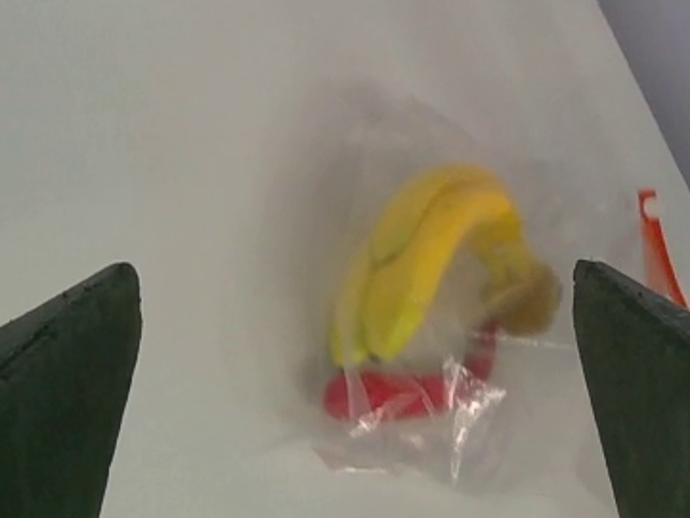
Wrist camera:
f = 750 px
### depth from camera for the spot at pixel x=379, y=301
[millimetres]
The spot at pixel x=379, y=301 sits about 393 millimetres away.

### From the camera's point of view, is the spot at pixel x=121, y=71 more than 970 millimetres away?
No.

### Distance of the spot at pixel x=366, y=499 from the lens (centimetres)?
40 centimetres, roughly.

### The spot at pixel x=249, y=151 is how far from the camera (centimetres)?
Approximately 43 centimetres.

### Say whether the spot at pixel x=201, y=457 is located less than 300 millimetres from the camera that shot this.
No.

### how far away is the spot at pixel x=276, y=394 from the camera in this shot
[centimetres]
Roughly 39 centimetres from the viewpoint.

